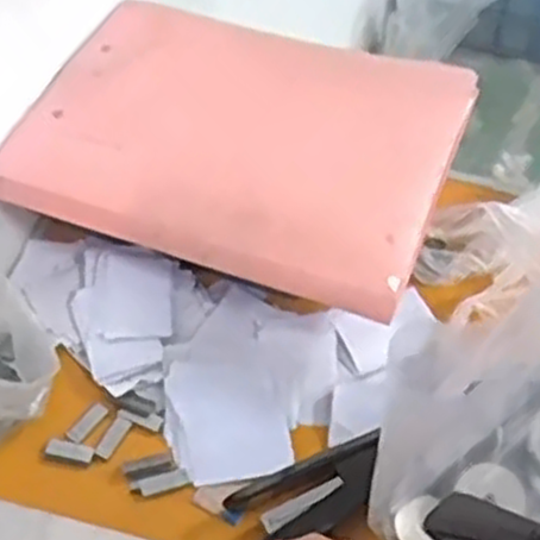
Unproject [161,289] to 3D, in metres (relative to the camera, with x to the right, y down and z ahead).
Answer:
(-0.085, 0.016, 0.720)

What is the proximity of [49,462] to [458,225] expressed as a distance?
36.1 cm

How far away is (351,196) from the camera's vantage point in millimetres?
691

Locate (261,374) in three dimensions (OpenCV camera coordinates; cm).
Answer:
(-0.7, 7.9, 69.5)

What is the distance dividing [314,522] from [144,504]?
12.2 cm

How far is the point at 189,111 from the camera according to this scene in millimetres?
745

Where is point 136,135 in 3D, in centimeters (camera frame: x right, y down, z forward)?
(-10.2, -10.1, 71.8)

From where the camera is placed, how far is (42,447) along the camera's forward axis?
66.1 centimetres

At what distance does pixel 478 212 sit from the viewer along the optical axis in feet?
2.331

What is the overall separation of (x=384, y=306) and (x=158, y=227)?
169 millimetres

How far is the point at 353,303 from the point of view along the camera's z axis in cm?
64.4

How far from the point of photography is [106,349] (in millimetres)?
694

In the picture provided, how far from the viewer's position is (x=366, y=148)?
72.5 centimetres

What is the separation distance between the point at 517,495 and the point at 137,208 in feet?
1.068

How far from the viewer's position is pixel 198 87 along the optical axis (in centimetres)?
76.9

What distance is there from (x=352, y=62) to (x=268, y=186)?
0.576ft

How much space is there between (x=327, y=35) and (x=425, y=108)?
1220 millimetres

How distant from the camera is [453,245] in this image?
0.748m
